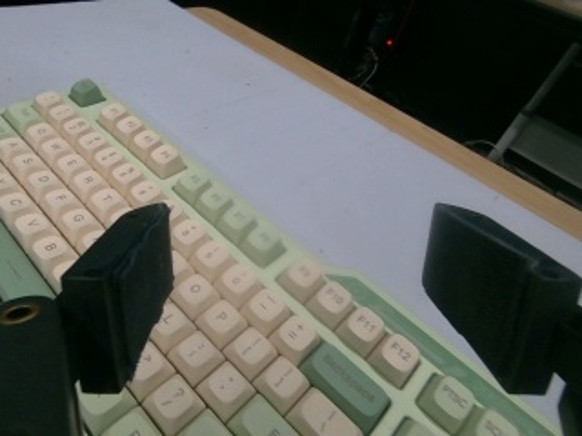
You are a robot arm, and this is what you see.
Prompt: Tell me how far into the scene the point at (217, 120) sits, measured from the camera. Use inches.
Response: About 13.9 in.

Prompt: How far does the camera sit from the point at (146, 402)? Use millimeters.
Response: About 146 mm.

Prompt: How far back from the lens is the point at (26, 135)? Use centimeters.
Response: About 23.5 cm.

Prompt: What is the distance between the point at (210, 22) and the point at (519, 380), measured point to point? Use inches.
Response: About 22.6 in.

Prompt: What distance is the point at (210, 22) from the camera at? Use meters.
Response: About 0.539 m.

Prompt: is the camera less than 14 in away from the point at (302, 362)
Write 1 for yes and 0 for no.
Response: 1

